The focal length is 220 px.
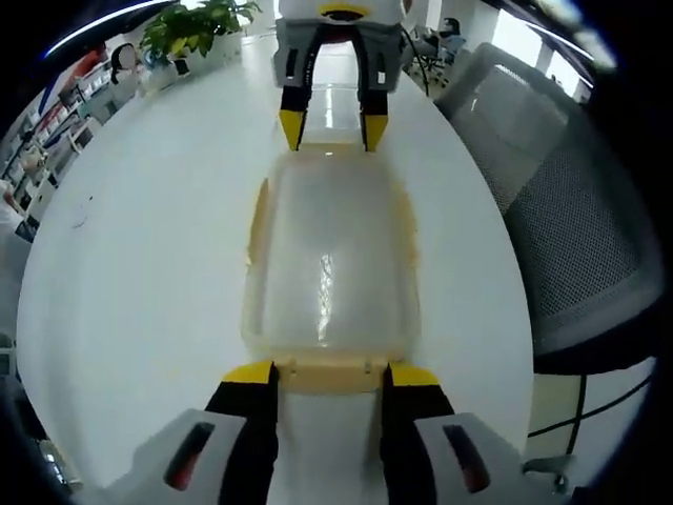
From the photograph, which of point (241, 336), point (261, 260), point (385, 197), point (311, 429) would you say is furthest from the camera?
point (385, 197)

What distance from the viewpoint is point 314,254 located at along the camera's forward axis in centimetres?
15.2

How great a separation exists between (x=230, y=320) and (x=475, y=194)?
243mm

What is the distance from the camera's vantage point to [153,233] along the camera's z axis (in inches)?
6.42

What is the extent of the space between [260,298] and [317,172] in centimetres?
11.8

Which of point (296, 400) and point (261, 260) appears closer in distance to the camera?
point (296, 400)

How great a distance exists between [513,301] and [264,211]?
8.63 inches

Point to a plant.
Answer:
[195, 25]

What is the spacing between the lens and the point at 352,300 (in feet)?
0.456

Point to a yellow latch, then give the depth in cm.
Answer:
(327,370), 10.5 cm

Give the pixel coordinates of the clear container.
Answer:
(327,269)

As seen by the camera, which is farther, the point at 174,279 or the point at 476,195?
the point at 476,195

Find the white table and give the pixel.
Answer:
(136,317)

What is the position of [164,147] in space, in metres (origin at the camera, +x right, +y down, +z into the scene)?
(-0.250, -0.166, 0.227)

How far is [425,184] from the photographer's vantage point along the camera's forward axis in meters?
0.186

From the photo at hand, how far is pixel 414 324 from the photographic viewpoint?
0.438 ft

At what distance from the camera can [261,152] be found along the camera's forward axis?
20.3cm

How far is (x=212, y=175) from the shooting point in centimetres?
19.1

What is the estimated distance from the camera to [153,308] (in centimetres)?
13.3

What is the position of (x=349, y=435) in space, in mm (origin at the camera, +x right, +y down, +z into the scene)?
(10, 106, 104)

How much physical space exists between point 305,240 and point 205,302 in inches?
3.37
